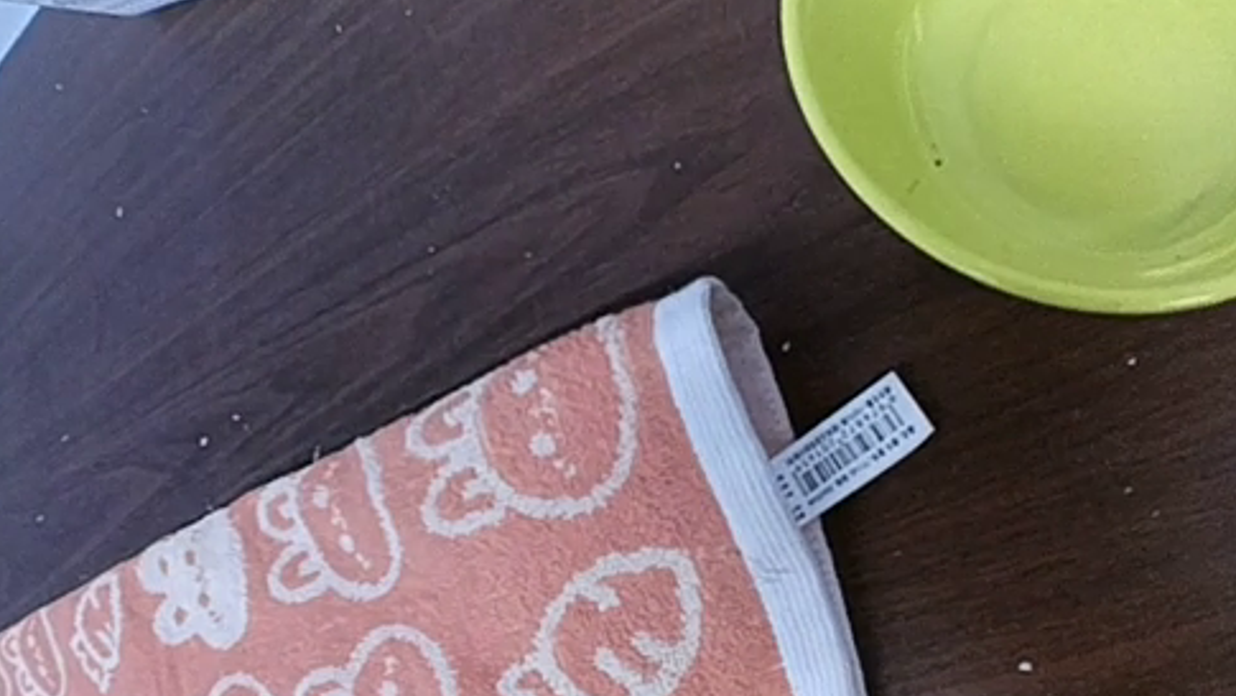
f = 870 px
Prompt: Would you mind estimating how wide the white label at pixel (855, 444) is in mm?
Response: 16 mm.

Prompt: Could you estimate how far the white label at pixel (855, 444) is from the camera?
[A] 83 mm
[B] 169 mm
Response: B

Prompt: What's the distance from my viewpoint to the yellow-green bowl at pixel (1086, 24)?
[A] 146 mm
[B] 282 mm
[C] 1052 mm
[D] 545 mm
Response: A

